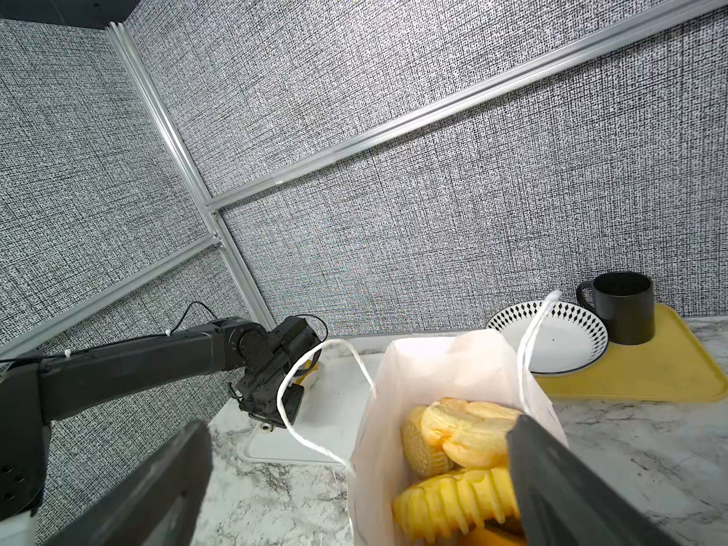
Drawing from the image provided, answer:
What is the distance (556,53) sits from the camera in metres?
0.484

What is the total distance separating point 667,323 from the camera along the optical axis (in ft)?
1.894

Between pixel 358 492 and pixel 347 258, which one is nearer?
pixel 358 492

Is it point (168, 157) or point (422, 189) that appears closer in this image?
point (422, 189)

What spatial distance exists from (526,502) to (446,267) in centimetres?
69.0

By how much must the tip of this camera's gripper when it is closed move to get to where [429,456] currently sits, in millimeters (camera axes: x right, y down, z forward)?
(68, 128, 224)

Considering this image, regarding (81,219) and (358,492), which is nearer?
(358,492)

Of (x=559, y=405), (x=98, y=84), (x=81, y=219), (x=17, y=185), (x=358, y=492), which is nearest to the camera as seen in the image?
(x=358, y=492)

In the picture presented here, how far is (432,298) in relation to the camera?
813 mm

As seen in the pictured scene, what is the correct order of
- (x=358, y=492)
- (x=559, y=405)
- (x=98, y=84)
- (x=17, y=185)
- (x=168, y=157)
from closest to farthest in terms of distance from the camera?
(x=358, y=492) → (x=559, y=405) → (x=17, y=185) → (x=98, y=84) → (x=168, y=157)

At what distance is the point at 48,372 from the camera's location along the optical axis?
299 mm

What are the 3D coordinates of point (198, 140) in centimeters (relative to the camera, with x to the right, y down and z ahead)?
(-47.8, -35.5, 85.8)

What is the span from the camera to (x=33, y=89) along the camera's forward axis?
2.069ft

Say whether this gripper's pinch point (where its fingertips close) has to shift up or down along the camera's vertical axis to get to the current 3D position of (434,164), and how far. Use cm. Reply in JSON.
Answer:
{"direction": "up", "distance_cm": 26.7}

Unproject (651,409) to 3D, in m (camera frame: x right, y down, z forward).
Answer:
(0.426, 0.189, 0.467)

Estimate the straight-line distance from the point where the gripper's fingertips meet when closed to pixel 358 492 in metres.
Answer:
0.200

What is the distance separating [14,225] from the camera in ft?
1.927

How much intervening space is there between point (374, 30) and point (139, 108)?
682 mm

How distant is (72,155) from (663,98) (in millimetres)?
1157

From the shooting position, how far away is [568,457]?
7.7 centimetres

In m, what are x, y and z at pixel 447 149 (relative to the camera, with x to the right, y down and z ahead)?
(0.171, -0.238, 0.629)

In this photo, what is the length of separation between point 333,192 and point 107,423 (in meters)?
0.724

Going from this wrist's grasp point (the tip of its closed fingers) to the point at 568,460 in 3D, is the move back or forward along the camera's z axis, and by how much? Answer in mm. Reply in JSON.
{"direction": "back", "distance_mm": 20}

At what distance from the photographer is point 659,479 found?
0.395m

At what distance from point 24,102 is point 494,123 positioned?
968 millimetres

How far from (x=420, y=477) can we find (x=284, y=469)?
14.99 inches

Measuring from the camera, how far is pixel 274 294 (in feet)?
3.404
